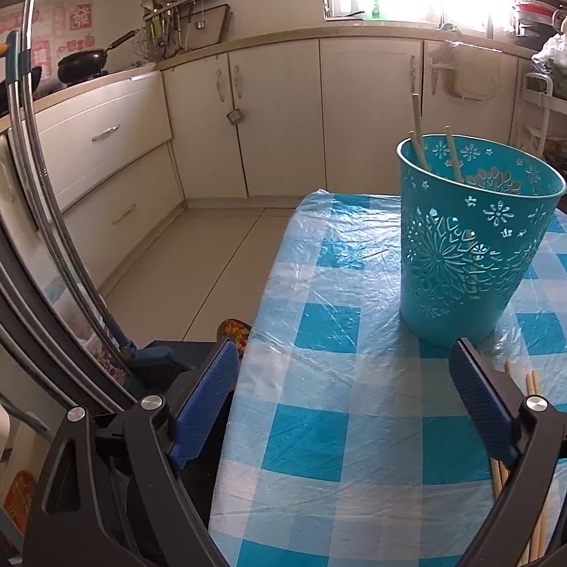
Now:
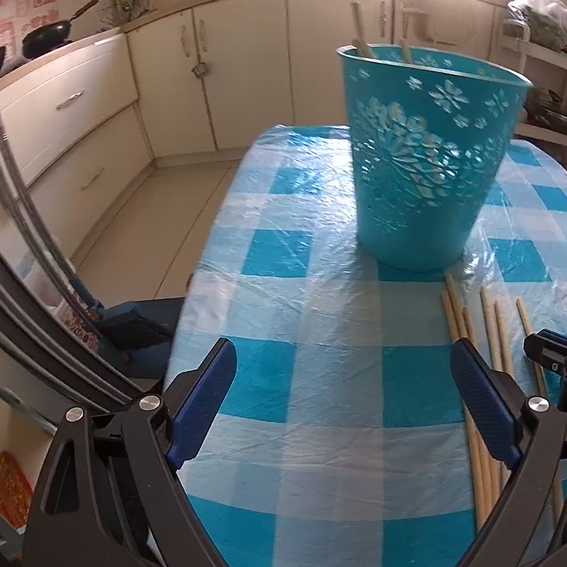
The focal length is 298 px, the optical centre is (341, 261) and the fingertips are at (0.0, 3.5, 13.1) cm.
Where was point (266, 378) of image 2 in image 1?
[322, 444]
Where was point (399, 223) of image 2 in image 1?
[442, 310]
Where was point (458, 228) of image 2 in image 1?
[493, 312]
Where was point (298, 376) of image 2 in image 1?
[350, 442]
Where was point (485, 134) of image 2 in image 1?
[524, 241]
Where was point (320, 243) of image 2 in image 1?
[367, 320]
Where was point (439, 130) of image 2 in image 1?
[487, 240]
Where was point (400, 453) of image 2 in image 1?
[435, 505]
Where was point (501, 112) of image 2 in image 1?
[539, 220]
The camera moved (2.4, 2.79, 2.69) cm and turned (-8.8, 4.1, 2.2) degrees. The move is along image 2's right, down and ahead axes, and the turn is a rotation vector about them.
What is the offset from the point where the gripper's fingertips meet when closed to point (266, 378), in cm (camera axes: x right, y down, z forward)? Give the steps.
In image 1: (322, 444)
Lens distortion: too large to triangulate
Depth: about 17.2 cm
Right of the camera: about -4.7 cm
Down from the camera: about 7.4 cm
Offset = (right, down, depth) - fingertips = (-4.7, 7.4, 17.2) - (0.0, 3.5, 13.1) = (-4.7, 3.9, 4.1) cm
Between the fingers? no
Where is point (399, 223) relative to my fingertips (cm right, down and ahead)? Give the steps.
In image 1: (442, 310)
Lens distortion: too large to triangulate
Depth: about 20.2 cm
Right of the camera = (x - centre x) * depth / focal length = (399 - 341) * 20.2 / 298 = 3.9 cm
Down from the camera = (y - centre y) * depth / focal length = (223 - 261) * 20.2 / 298 = -2.6 cm
Offset = (right, down, depth) - fingertips = (3.9, -2.6, 20.2) - (0.0, 3.5, 13.1) = (3.9, -6.1, 7.1) cm
Between the fingers? no
